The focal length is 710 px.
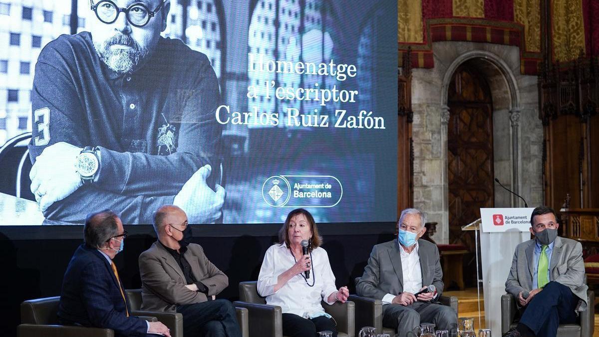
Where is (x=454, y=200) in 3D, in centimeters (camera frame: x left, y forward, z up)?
(-217, 998, -45)

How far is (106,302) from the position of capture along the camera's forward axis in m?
3.64

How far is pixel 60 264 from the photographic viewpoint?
16.8 ft

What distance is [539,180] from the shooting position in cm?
1003

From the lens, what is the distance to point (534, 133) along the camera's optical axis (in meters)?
10.1

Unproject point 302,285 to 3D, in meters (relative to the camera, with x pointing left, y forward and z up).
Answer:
(-0.02, 4.74, -0.78)

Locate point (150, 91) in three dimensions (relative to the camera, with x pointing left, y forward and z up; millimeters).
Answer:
(1112, 5328, 574)

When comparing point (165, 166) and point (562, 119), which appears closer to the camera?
point (165, 166)

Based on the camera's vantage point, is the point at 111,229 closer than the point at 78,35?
Yes

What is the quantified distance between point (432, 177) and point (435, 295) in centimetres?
487

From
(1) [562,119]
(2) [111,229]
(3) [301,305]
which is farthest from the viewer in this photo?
(1) [562,119]

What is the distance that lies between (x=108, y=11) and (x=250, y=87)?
47.3 inches

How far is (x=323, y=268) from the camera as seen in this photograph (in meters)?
4.86

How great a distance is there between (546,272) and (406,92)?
176 inches

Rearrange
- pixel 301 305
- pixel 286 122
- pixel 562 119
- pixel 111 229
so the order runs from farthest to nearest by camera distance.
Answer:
pixel 562 119 > pixel 286 122 > pixel 301 305 > pixel 111 229

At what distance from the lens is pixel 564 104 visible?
967 centimetres

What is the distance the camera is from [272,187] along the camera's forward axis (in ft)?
18.5

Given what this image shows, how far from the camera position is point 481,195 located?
33.4 ft

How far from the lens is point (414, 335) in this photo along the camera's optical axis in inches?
139

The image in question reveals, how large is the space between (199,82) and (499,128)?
5962 mm

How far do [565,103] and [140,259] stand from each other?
23.5 feet

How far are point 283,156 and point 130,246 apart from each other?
137cm

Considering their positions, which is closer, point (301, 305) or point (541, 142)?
point (301, 305)
